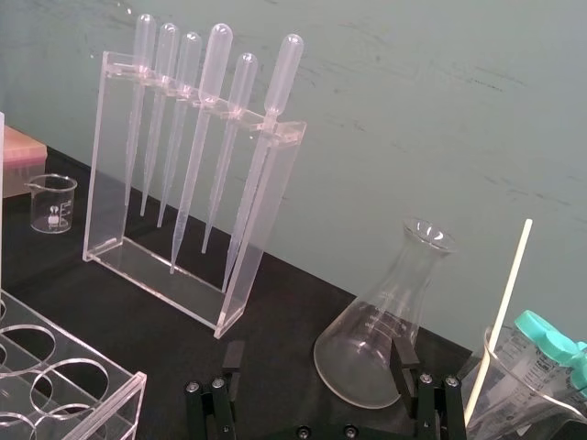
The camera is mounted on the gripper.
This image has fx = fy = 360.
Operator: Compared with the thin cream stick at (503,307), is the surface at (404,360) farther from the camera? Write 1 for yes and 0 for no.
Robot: 0
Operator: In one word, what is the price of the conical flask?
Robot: Unknown; the photo cannot show its price.
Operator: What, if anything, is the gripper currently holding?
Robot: The gripper is not holding anything.
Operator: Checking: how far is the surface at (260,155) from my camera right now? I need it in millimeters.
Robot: 262 mm
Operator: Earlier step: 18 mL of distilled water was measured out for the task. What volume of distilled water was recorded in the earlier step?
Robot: 18 mL
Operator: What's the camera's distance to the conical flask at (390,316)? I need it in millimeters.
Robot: 274 mm
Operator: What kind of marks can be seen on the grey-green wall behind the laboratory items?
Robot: Dark scuffs and scratches
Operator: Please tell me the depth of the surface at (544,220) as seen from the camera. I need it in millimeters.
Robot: 572 mm
